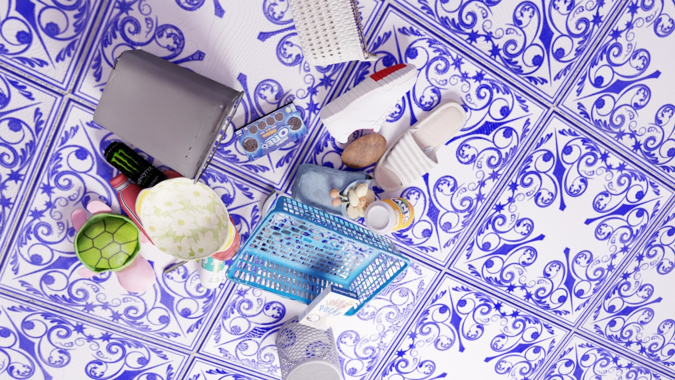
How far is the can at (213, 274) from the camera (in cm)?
116.7
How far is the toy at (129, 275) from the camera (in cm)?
109.6
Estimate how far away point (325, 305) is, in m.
1.17
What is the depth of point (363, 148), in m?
1.11
